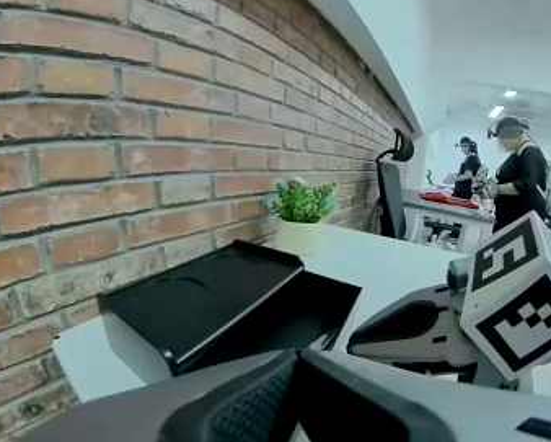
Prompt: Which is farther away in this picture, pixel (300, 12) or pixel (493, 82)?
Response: Pixel (493, 82)

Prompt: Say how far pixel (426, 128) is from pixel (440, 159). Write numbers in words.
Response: One hundred twenty-six centimetres

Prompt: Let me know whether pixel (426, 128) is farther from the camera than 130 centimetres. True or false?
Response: True

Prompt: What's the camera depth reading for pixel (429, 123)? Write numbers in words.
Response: Two hundred sixty-seven centimetres

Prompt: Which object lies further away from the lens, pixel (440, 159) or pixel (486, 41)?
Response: Pixel (440, 159)

